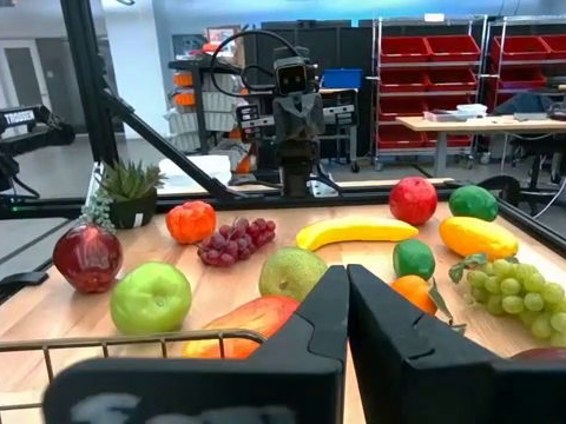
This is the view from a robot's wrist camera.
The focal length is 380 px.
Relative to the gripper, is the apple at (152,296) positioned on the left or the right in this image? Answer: left
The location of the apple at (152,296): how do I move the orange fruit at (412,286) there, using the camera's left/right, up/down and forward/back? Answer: left 25.2 cm / down 0.5 cm / back 2.0 cm
